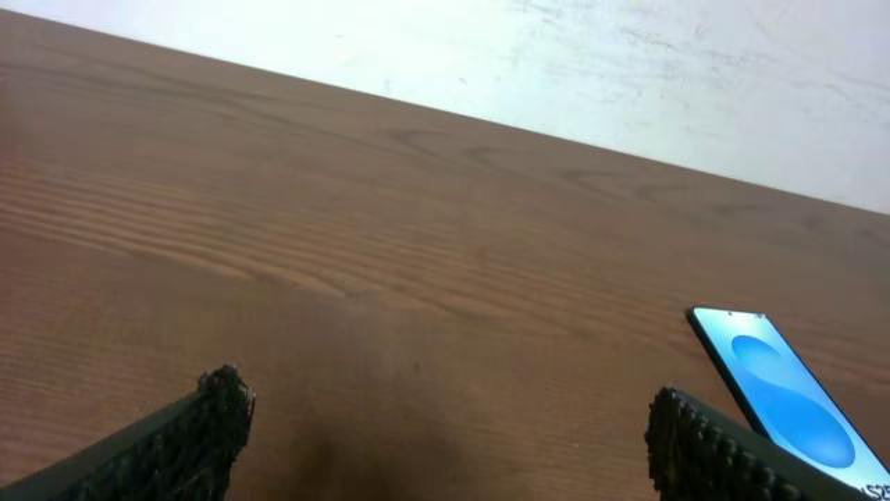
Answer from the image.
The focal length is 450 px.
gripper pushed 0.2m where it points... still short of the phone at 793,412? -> no
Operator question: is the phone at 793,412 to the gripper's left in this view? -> no
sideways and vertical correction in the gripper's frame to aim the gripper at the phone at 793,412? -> 0.231m right, 0.157m down
